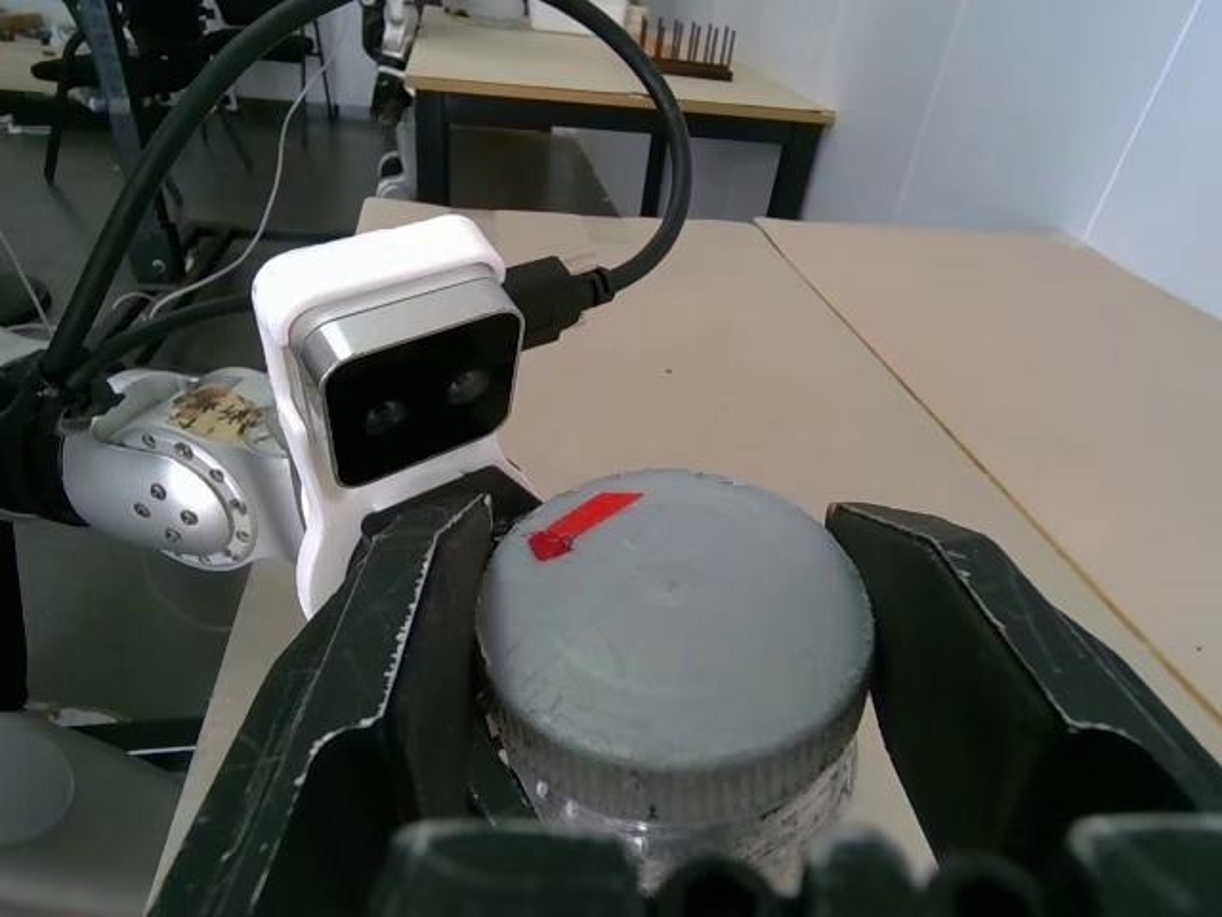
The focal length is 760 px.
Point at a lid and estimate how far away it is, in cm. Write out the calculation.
Location: (673, 614)
Edges: (482, 645), (871, 645)
Size in pixels = 871 - 482 = 389 px
Real size ≈ 4.3 cm
Depth = focal length × real size / size in pixels = 760 × 4.3 / 389 = 8.4 cm
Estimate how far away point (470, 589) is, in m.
0.091
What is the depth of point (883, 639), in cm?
8.7
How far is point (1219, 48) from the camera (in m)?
0.739
